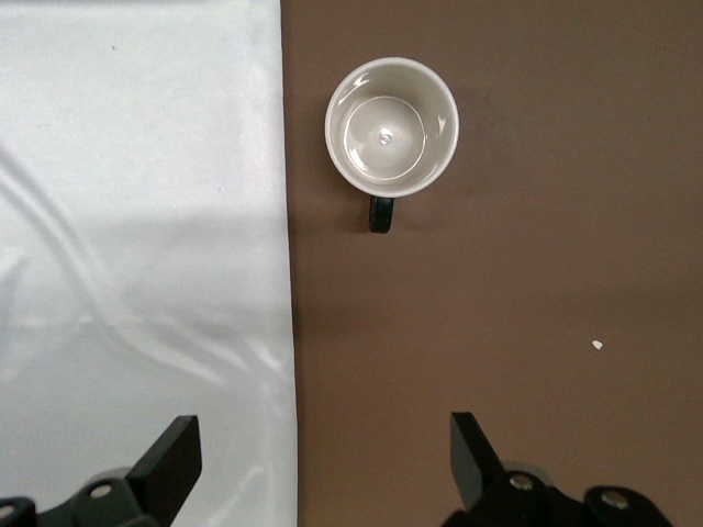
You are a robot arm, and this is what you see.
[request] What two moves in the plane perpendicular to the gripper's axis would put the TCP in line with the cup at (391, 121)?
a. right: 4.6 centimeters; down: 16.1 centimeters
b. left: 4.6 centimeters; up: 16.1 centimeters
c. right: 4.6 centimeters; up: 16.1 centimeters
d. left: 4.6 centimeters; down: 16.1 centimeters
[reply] c. right: 4.6 centimeters; up: 16.1 centimeters
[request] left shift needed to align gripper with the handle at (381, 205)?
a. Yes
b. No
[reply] b. No
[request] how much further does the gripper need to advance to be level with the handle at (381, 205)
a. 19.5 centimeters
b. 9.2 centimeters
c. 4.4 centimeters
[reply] a. 19.5 centimeters
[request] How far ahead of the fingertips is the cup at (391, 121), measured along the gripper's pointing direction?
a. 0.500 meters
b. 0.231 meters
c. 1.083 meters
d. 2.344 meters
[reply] b. 0.231 meters
